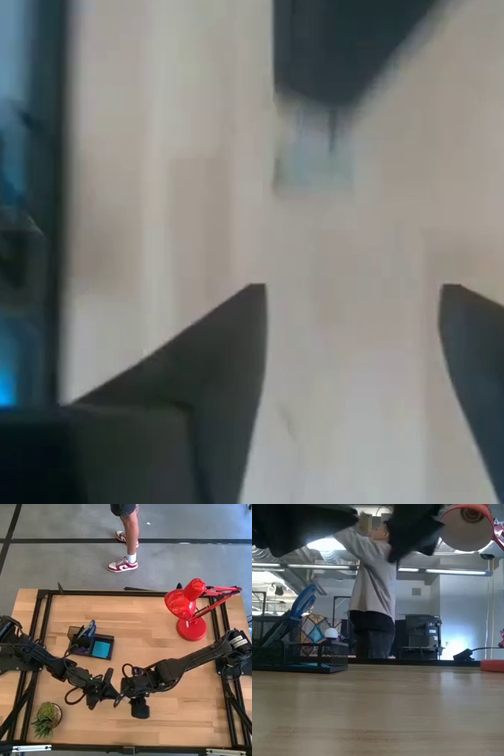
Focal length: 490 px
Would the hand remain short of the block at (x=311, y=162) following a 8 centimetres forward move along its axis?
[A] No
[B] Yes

B

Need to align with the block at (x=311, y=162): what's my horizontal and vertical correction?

1.0 centimetres left; 0.5 centimetres up.

